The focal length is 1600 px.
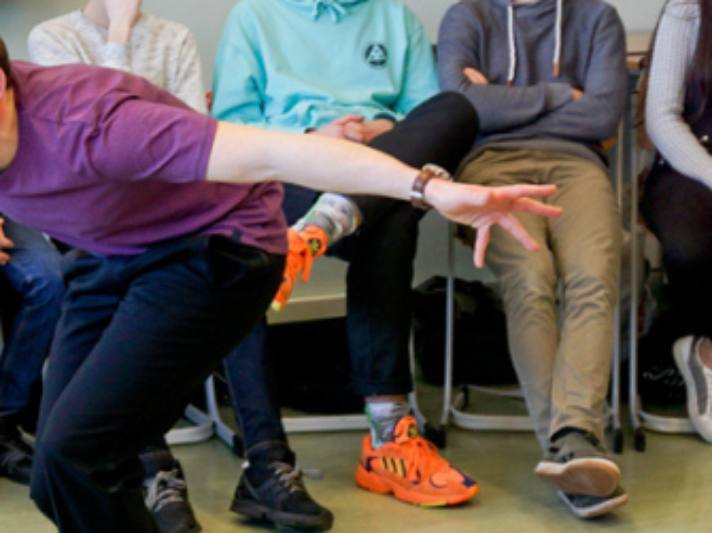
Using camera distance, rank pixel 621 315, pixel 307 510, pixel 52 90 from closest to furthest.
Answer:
pixel 52 90 < pixel 307 510 < pixel 621 315

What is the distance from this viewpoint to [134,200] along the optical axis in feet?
7.96

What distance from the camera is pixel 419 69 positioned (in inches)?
168

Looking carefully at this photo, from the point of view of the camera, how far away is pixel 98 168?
91.5 inches

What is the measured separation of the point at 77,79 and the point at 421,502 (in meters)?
1.49

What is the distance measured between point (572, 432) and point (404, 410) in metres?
0.40

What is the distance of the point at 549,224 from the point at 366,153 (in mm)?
1789

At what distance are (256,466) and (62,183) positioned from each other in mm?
1244

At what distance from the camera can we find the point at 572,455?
348cm

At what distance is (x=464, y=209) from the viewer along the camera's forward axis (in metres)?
2.25

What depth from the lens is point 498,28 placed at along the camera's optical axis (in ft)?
13.9

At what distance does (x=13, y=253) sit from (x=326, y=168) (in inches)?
70.7

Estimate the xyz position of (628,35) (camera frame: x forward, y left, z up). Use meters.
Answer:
(4.85, -0.81, 0.69)

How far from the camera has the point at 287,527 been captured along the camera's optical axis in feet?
11.1

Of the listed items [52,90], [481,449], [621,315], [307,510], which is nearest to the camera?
[52,90]

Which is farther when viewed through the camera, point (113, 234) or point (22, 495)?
point (22, 495)

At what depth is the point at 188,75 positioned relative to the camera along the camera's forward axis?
4.18 metres

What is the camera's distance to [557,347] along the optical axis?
3.82 m

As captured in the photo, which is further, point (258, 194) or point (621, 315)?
point (621, 315)

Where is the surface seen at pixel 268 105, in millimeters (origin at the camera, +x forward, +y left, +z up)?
(4154, 226, 416)

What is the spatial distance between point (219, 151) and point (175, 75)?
76.8 inches

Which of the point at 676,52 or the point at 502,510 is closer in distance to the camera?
the point at 502,510

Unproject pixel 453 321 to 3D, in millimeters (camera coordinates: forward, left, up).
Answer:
(4404, -268, -153)
